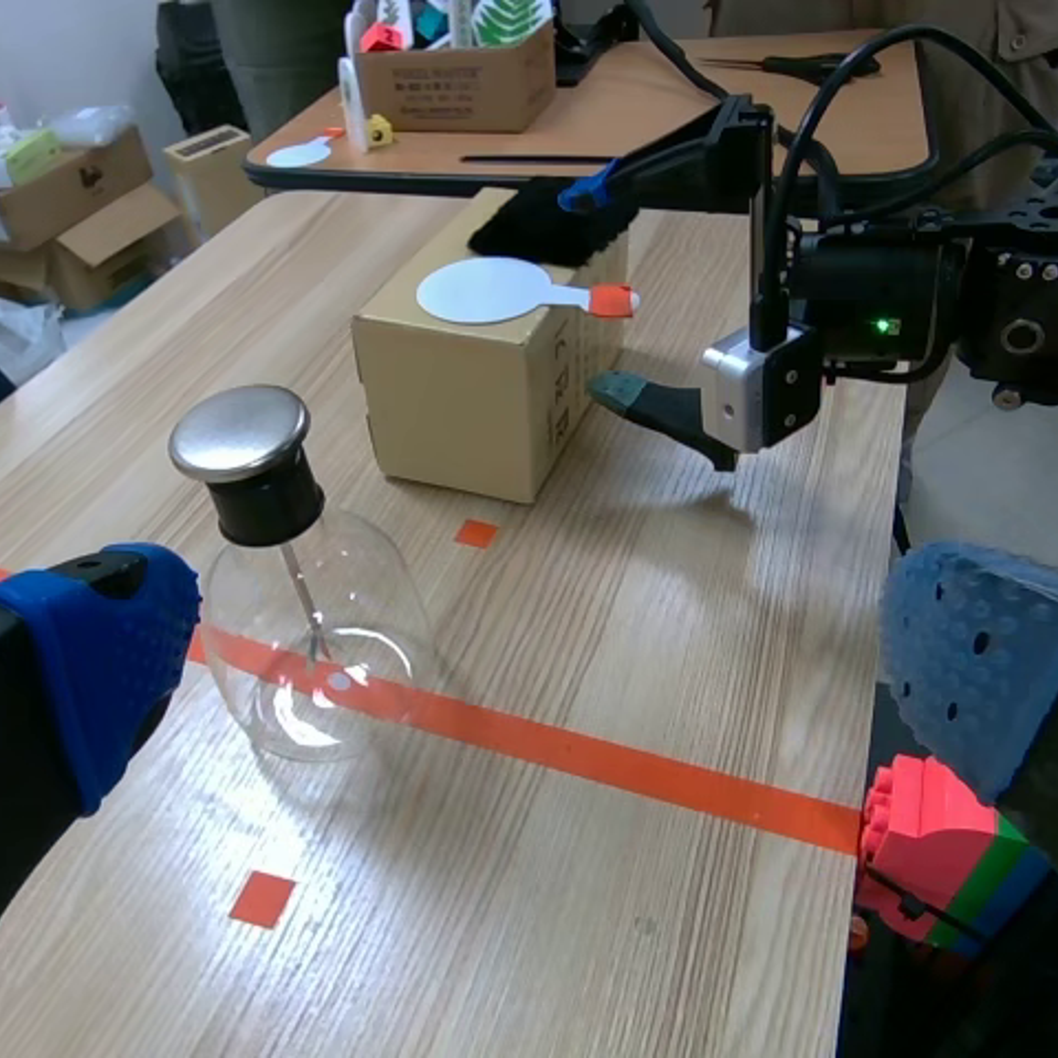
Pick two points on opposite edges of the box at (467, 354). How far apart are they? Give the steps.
True span ≈ 13.5 cm
Edge pixels: (393, 276), (561, 451)
Span in pixels = √((561 - 393)² + (451 - 276)²) = 243 px
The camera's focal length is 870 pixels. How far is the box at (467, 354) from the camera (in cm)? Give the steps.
Depth = focal length × true span / span in pixels = 870 × 13.5 / 243 = 48.3 cm
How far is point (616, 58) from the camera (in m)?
1.063
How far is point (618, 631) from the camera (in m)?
0.417
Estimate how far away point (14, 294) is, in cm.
224.6
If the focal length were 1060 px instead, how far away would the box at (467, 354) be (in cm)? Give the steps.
Depth = focal length × true span / span in pixels = 1060 × 13.5 / 243 = 58.9 cm
